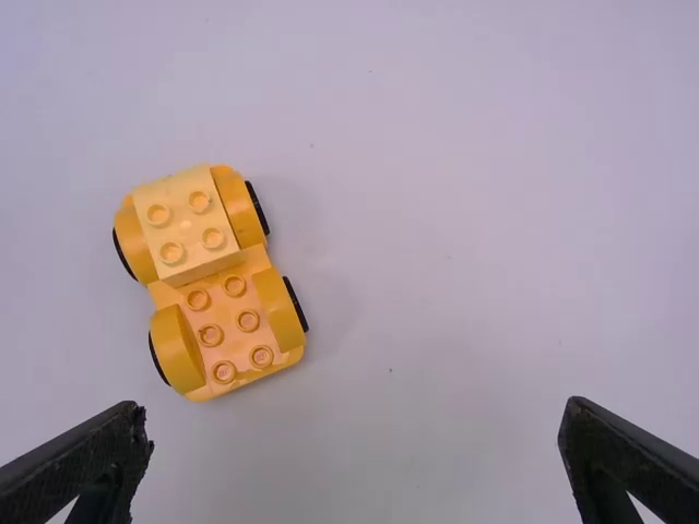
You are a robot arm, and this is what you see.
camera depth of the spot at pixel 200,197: 168 mm
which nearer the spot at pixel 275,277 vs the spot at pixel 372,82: The spot at pixel 275,277
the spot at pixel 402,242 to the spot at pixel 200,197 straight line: 97 mm
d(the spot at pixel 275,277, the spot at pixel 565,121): 187 mm
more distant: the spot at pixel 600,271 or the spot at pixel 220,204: The spot at pixel 600,271
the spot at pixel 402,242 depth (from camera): 213 mm
